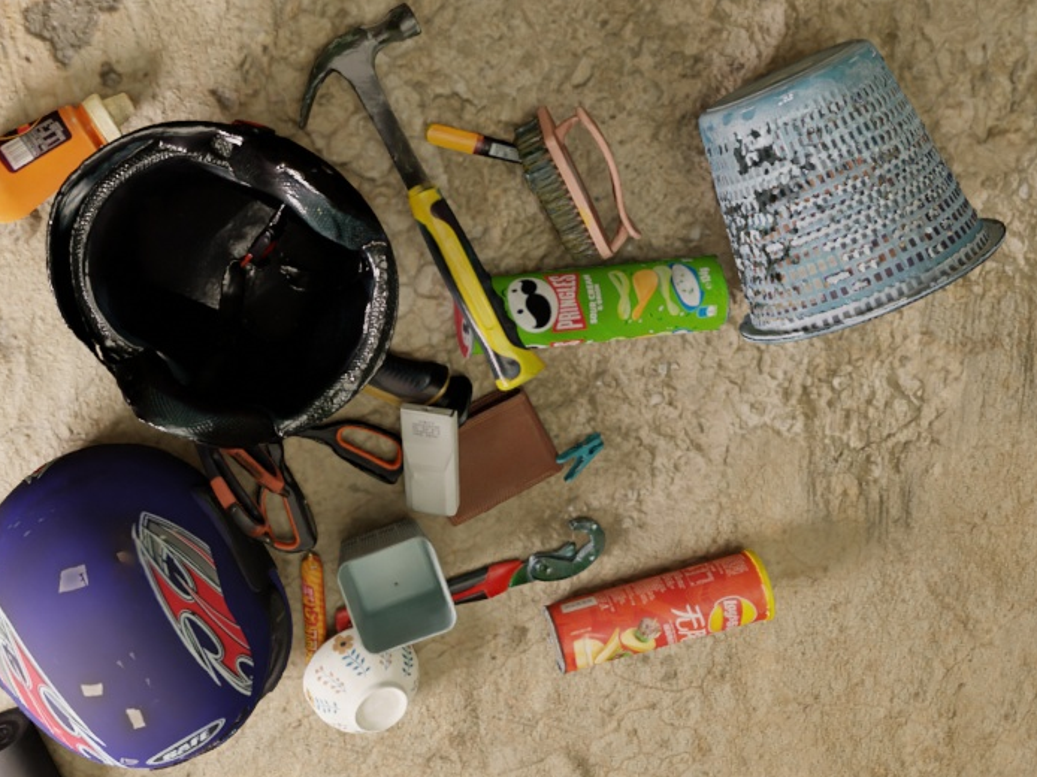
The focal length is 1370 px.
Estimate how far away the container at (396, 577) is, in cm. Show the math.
Edges: (375, 528), (413, 643)
Actual span parallel to the image plane ≈ 11.0 cm
Span in the image = √((413 − 375)² + (643 − 528)²) = 121 px
Depth = focal length × actual span ÷ span in the image = 1370 × 11.0 ÷ 121 = 124.5 cm
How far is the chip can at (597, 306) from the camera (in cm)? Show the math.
Edges: (508, 312), (728, 287)
Actual span parallel to the image plane ≈ 19.6 cm
Span in the image = √((728 − 508)² + (312 − 287)²) = 221 px
Depth = focal length × actual span ÷ span in the image = 1370 × 19.6 ÷ 221 = 121.5 cm
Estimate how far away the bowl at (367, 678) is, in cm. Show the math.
Edges: (302, 678), (418, 678)
Actual span parallel to the image plane ≈ 11.1 cm
Span in the image = 418 − 302 = 116 px
Depth = focal length × actual span ÷ span in the image = 1370 × 11.1 ÷ 116 = 131.1 cm
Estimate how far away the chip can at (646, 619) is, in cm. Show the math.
Edges: (555, 638), (769, 580)
Actual span parallel to the image plane ≈ 21.5 cm
Span in the image = √((769 − 555)² + (638 − 580)²) = 222 px
Depth = focal length × actual span ÷ span in the image = 1370 × 21.5 ÷ 222 = 132.7 cm
